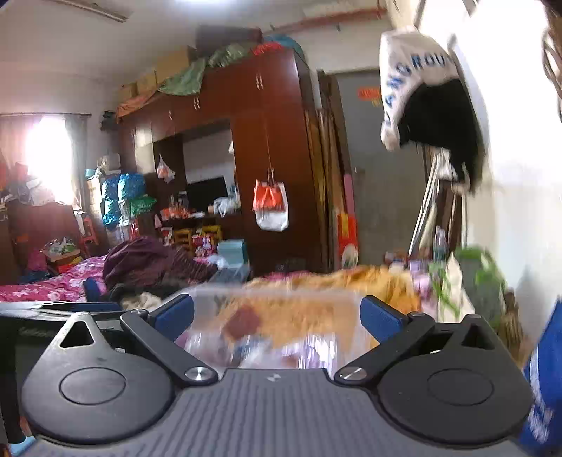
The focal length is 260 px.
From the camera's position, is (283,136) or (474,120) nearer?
(474,120)

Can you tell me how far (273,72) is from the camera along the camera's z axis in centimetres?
222.2

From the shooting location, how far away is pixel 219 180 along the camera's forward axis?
301.5 centimetres

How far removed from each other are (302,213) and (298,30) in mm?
2210

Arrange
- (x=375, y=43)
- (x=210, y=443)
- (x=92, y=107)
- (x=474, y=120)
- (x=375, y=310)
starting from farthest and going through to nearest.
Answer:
(x=92, y=107), (x=375, y=43), (x=474, y=120), (x=375, y=310), (x=210, y=443)

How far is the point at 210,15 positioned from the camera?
7.227ft

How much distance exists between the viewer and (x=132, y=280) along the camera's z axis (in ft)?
3.895

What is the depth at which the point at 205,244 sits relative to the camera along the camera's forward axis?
2.661m

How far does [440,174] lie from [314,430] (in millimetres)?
1462

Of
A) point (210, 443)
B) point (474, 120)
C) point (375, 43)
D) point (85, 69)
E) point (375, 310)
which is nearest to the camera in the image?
point (210, 443)

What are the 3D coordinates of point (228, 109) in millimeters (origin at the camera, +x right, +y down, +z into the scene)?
(-512, -1297, 2472)

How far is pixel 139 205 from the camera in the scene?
285.9 centimetres

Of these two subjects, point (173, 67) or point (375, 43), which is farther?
point (173, 67)

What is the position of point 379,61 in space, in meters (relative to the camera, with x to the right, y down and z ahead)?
(1.110, -1.895, 2.252)

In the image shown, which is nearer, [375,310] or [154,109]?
[375,310]

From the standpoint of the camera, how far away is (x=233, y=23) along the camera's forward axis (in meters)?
2.447

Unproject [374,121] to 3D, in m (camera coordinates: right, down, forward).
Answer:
(0.957, -1.125, 2.304)

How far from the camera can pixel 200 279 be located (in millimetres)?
1570

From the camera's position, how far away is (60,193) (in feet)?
8.515

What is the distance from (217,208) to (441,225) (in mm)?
2191

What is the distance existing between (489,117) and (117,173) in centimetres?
397.2

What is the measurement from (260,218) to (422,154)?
5.762ft

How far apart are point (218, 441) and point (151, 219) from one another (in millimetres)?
3341
